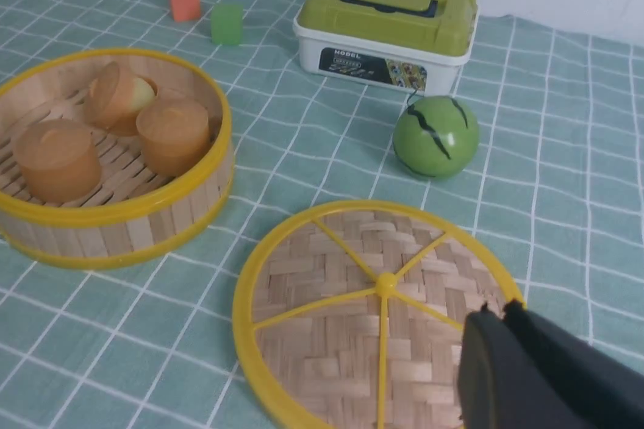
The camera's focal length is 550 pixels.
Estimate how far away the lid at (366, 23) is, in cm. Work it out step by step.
Physical span ≈ 18.0 cm
Edge pixels: (299, 23), (474, 23)
Span in the image = 474 - 299 = 175 px
Depth = focal length · physical span / span in the image = 550 · 18.0 / 175 = 56.6 cm
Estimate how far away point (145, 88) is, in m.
0.524
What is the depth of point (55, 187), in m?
0.456
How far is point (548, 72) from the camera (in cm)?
63.5
